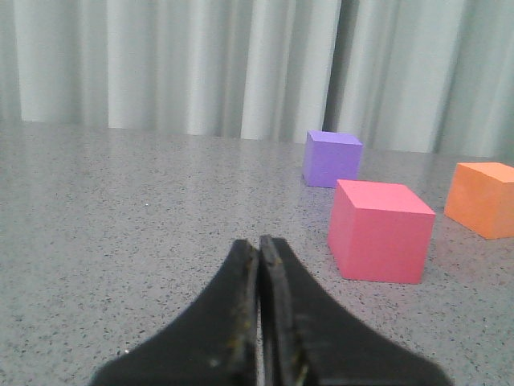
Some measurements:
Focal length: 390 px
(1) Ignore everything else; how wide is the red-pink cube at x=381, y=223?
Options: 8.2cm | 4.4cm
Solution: 8.2cm
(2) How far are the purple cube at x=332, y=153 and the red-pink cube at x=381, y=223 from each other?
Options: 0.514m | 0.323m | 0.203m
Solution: 0.203m
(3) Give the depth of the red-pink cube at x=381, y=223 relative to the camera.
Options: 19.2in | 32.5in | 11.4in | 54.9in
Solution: 11.4in
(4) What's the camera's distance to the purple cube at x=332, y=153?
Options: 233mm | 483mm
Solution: 483mm
